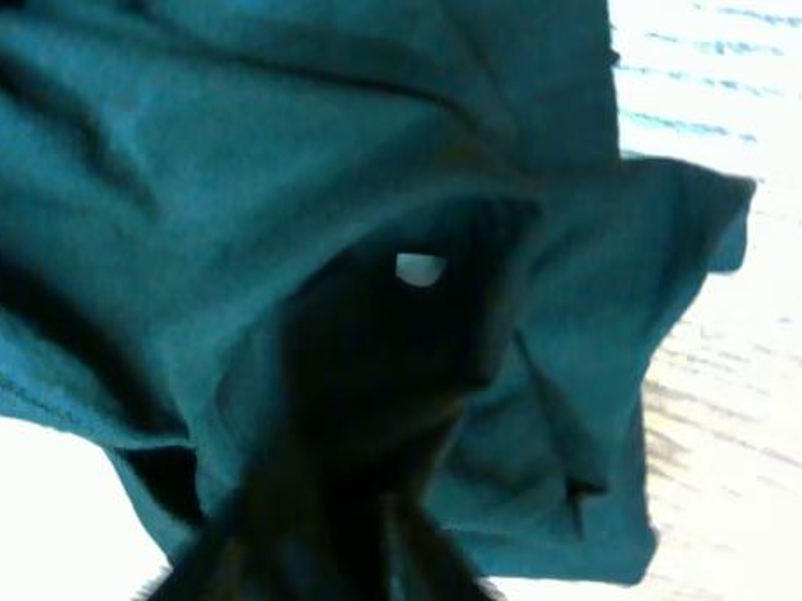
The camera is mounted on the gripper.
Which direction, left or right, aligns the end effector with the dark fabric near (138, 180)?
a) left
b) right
a
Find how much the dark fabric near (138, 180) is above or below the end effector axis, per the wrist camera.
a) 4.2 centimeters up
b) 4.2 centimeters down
a
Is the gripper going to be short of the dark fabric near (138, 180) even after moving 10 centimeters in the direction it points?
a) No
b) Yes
a
